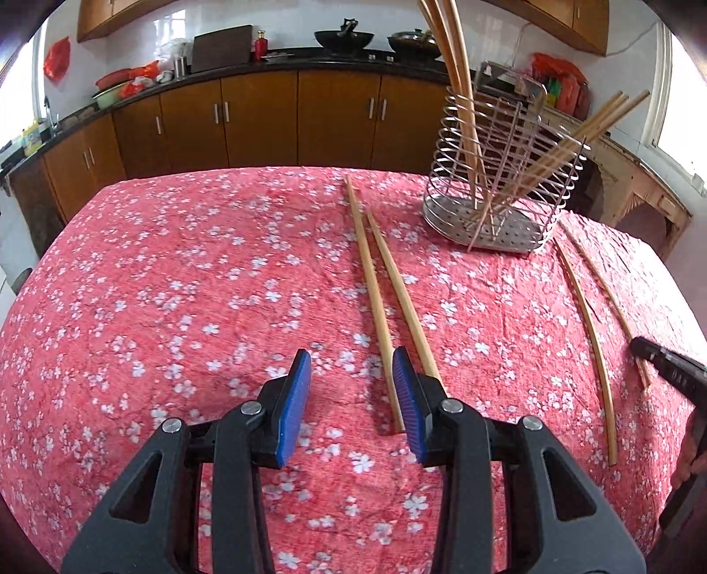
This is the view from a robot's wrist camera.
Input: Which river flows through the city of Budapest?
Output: The Danube
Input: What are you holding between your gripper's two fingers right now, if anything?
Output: Nothing, the gripper is open
Input: Identify whichever of the spot at pixel (283, 190) and the pink flowered tablecloth located at (176, 287) lies farther from the camera.
Output: The spot at pixel (283, 190)
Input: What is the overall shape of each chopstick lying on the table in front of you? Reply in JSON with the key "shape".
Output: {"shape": "long and thin"}
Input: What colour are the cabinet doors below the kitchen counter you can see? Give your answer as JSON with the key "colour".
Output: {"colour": "brown"}
